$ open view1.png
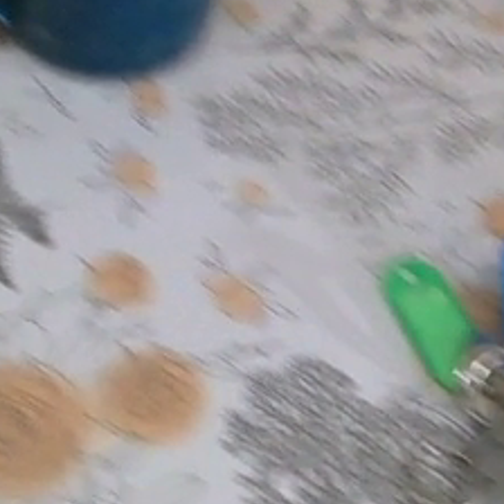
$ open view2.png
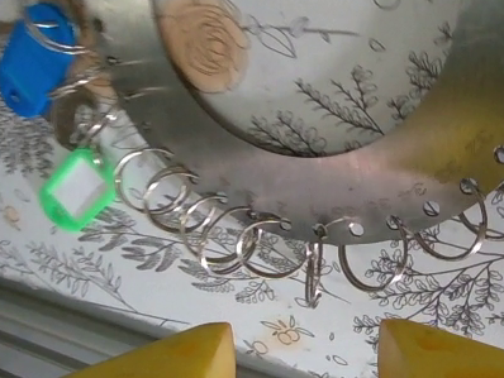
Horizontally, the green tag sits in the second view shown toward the left.
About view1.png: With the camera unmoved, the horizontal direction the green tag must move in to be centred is left.
